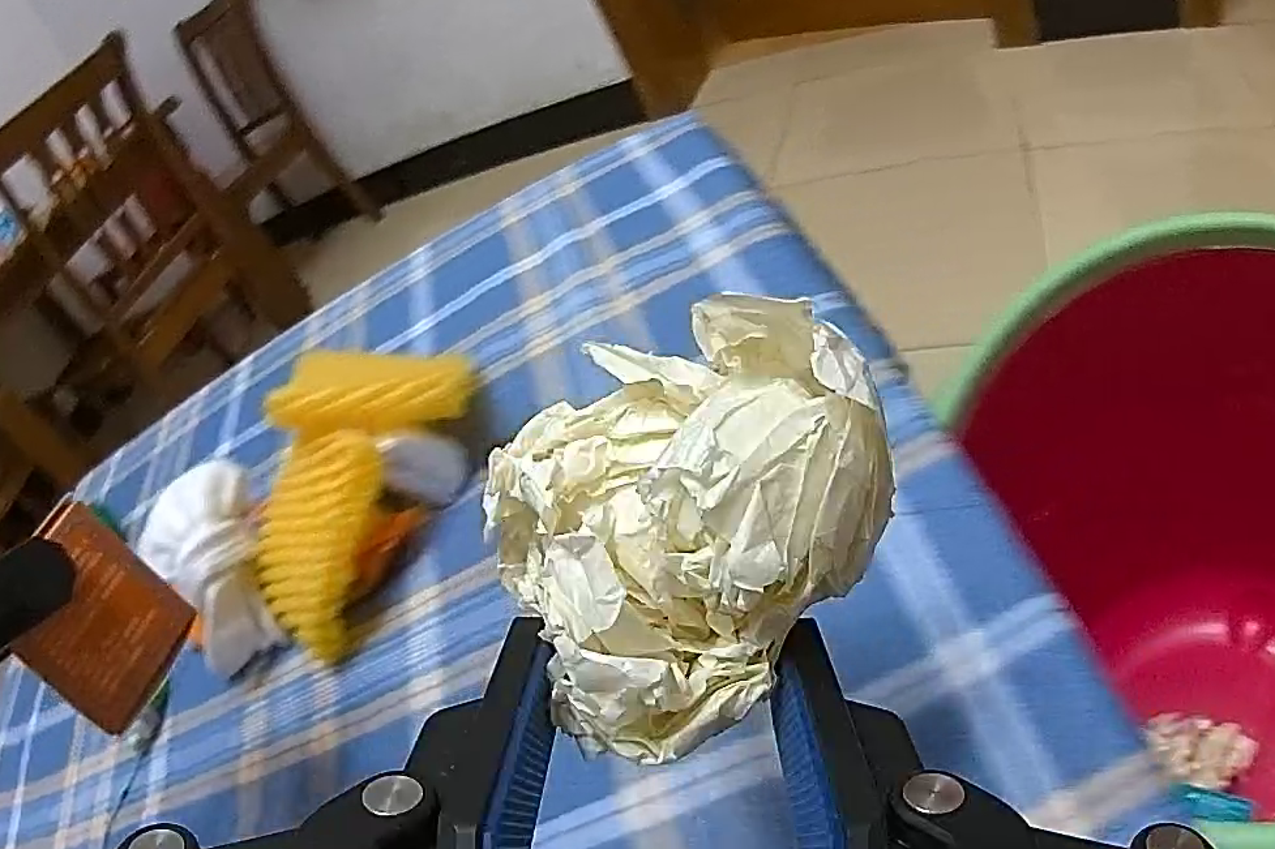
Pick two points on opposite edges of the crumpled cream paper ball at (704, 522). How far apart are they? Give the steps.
Physical size: about 5.8 cm
Edge pixels: (515, 599), (889, 449)
Size in the image = sqrt((889 - 515)^2 + (599 - 449)^2) = 403 px
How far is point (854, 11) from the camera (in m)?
1.88
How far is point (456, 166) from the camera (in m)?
2.26
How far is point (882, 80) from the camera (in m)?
1.66
